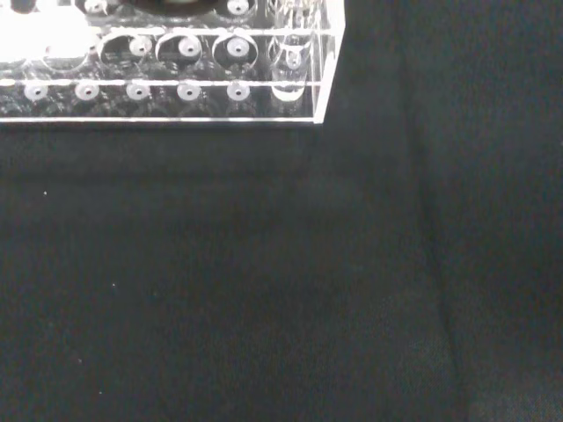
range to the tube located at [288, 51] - 26.4 centimetres
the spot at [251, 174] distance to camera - 25.4 centimetres
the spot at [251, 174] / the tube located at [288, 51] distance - 6.5 centimetres
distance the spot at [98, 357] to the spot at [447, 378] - 14.6 centimetres
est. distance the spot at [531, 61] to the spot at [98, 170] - 22.5 centimetres
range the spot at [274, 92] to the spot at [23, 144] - 12.0 centimetres
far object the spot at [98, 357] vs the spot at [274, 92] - the spot at [274, 92]
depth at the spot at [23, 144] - 25.2 centimetres
